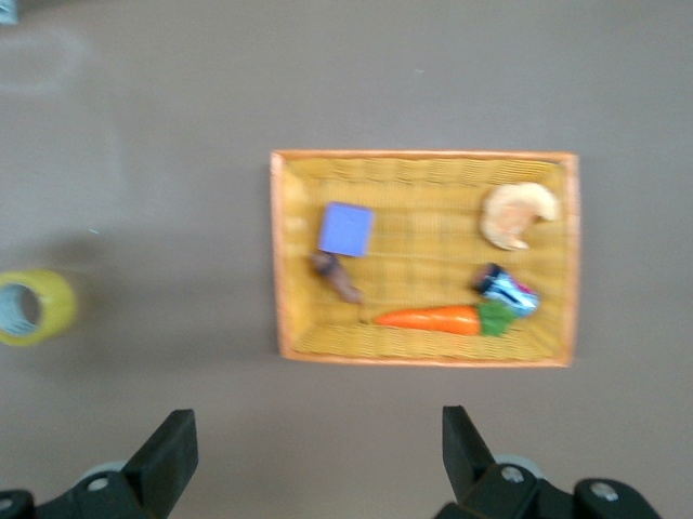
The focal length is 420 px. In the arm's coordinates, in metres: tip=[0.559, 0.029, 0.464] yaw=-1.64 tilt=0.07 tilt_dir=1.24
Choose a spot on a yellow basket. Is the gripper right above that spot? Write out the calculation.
Yellow basket: pixel (427, 251)
Spot straight below the gripper: (359, 274)
Gap right in the image ~ 0.093 m
Gap up in the image ~ 0.031 m
Image right, in the arm's axes = (cos(yaw), sin(yaw)) = (cos(-1.64), sin(-1.64)) = (-0.069, -0.998)
Image up, in the arm's axes = (-sin(yaw), cos(yaw)) = (0.998, -0.069)
Move = gap right * image right + gap up * image up = 0.093 * (-0.069, -0.998) + 0.031 * (0.998, -0.069) = (0.025, -0.095) m
New position = tip + move = (0.559, 0.029) + (0.025, -0.095) = (0.584, -0.066) m
Length of the move = sqrt(0.025**2 + (-0.095)**2) = 0.098 m
Lined up (within 0.02 m)? 0.098 >= 0.02, so no
